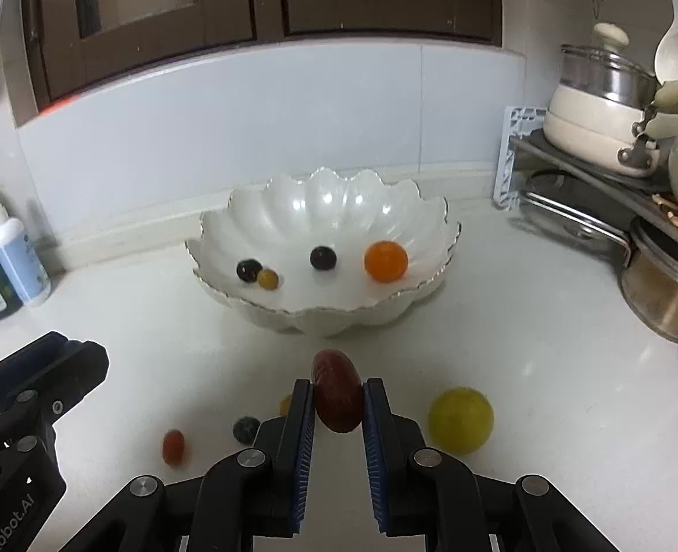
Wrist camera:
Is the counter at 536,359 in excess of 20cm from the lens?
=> Yes.
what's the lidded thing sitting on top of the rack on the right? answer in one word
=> pot
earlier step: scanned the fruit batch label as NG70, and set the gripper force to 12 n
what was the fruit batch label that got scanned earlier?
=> the fruit batch label was NG70.
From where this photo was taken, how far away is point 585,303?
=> 34.5cm.
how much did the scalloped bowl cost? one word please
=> unknown
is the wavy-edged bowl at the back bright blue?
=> no, the wavy-edged bowl is white.
